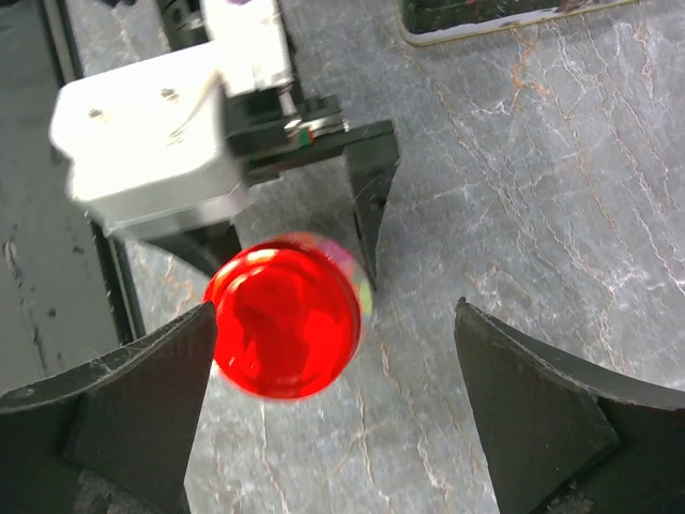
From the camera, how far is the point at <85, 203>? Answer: Its depth is about 0.107 m.
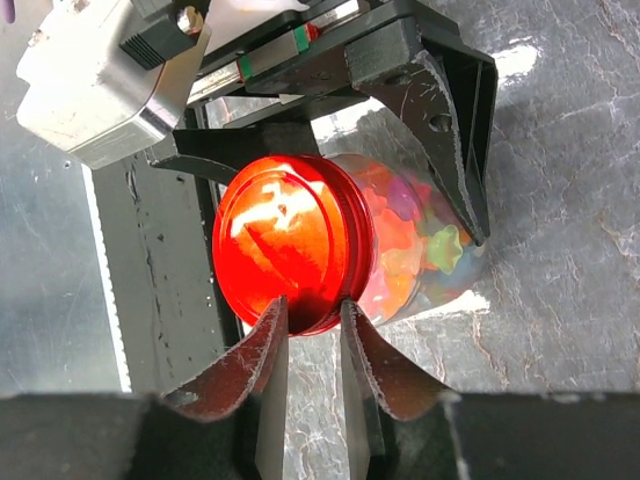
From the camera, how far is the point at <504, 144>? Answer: Its depth is about 0.240 m.
